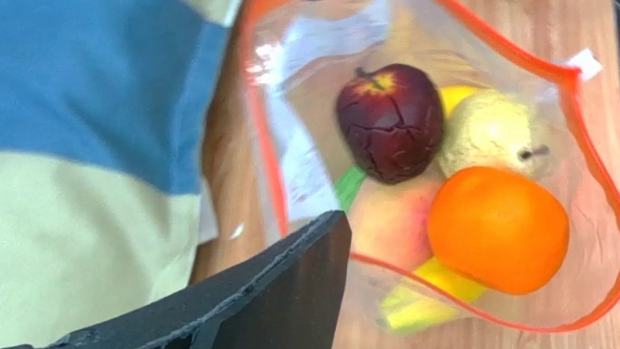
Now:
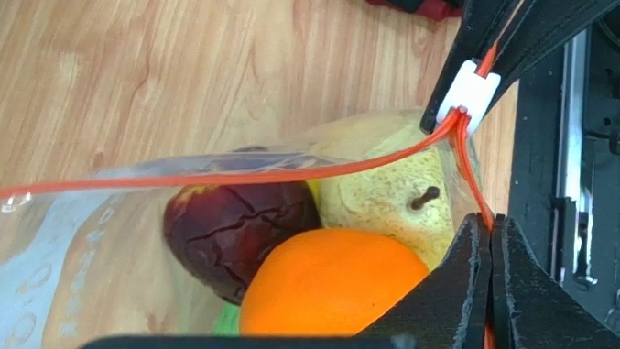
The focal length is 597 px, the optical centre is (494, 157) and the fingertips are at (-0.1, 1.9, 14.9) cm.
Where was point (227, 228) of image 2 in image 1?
[382, 129]
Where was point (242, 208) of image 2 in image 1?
[396, 118]
